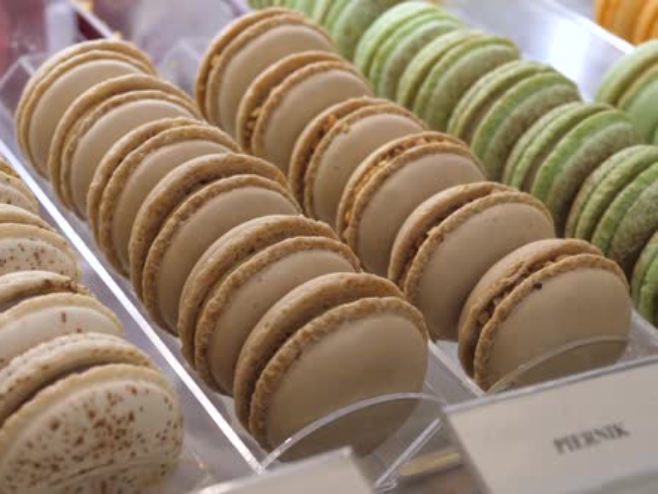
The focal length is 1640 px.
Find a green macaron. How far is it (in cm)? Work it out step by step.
Pixel: (581, 159)
Endpoints: (542, 201), (623, 112)
Size in the image = √((623 − 542)² + (201 − 112)²) = 120 px
Physical size ≈ 3.3 cm
Distance from the camera = focal length × physical size ÷ size in the image = 1640 × 3.3 ÷ 120 = 45.1 cm
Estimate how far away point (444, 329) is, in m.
0.415
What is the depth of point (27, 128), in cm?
48.6
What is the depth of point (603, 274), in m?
0.394
